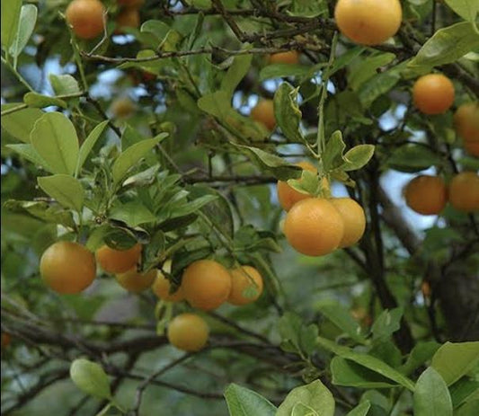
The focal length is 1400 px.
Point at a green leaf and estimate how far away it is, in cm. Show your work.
Position in the image: (368, 363)
Endpoints: (318, 339), (413, 385)
Size in the image = √((413 − 318)² + (385 − 339)²) = 106 px
Real size ≈ 7.2 cm
Distance from the camera = focal length × real size ÷ size in the image = 1400 × 7.2 ÷ 106 = 95.1 cm
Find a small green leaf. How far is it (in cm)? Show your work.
Position in the image: (56, 142)
Endpoints: (46, 113), (66, 173)
Size in the image = √((66 − 46)² + (173 − 113)²) = 63 px
Real size ≈ 4.5 cm
Distance from the camera = focal length × real size ÷ size in the image = 1400 × 4.5 ÷ 63 = 100.0 cm
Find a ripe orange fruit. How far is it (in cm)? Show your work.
Position in the image: (314, 226)
Endpoints: (287, 215), (341, 240)
Size in the image = √((341 − 287)² + (240 − 215)²) = 60 px
Real size ≈ 3.9 cm
Distance from the camera = focal length × real size ÷ size in the image = 1400 × 3.9 ÷ 60 = 91.0 cm
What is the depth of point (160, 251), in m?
1.016
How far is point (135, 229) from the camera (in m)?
1.016
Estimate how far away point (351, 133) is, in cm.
116.9
